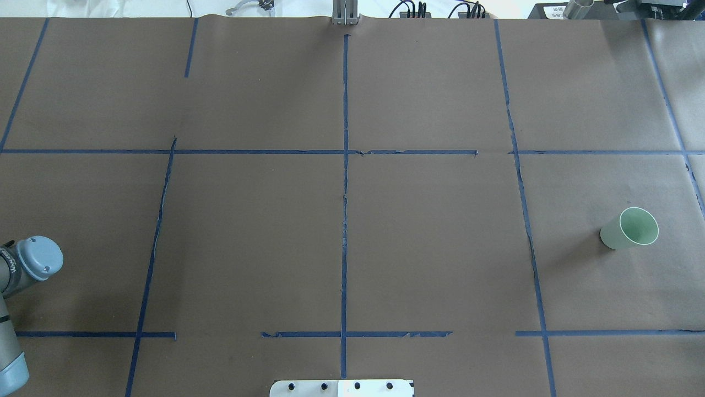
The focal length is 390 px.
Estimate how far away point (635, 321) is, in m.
0.77
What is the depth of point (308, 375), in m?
0.73
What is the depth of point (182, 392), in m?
0.71
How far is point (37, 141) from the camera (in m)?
0.90
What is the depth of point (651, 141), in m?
0.91
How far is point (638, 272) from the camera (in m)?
0.80
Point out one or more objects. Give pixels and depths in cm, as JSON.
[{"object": "green cup", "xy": [636, 225], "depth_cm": 79.7}, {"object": "aluminium frame post", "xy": [344, 12], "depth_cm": 99.1}, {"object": "white pedestal column", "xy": [312, 387], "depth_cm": 70.8}, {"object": "silver metal cup", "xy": [575, 9], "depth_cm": 107.4}]
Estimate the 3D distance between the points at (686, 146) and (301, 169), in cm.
90.5
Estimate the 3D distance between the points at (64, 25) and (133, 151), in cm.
45.5
